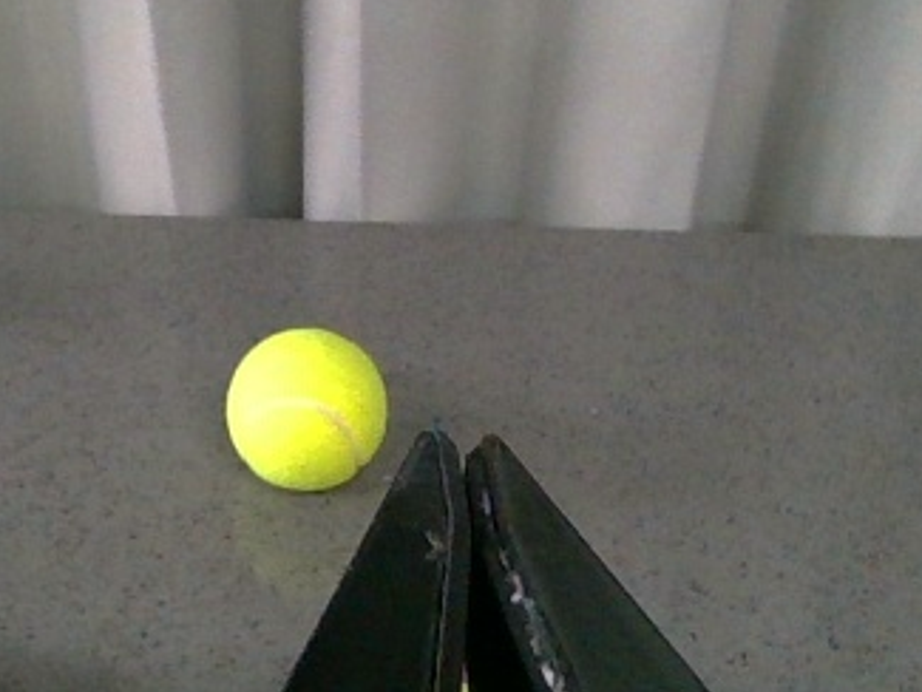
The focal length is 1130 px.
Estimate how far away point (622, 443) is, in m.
0.52
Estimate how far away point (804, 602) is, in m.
0.44
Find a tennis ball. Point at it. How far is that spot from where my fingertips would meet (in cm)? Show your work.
Where the fingertips would meet: at (430, 465), depth ≈ 10.0 cm
Tennis ball: at (304, 395), depth ≈ 45.5 cm
Forward = object depth - fingertip depth = 45.5 - 10.0 = 35.5 cm
Right of the fingertips ≈ -2.3 cm
Down from the fingertips ≈ 5.1 cm
Straight-line distance = sqrt(forward^2 + right^2 + down^2) = sqrt(35.5^2 + (-2.3)^2 + 5.1^2) = 35.9 cm
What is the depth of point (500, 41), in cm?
65.8
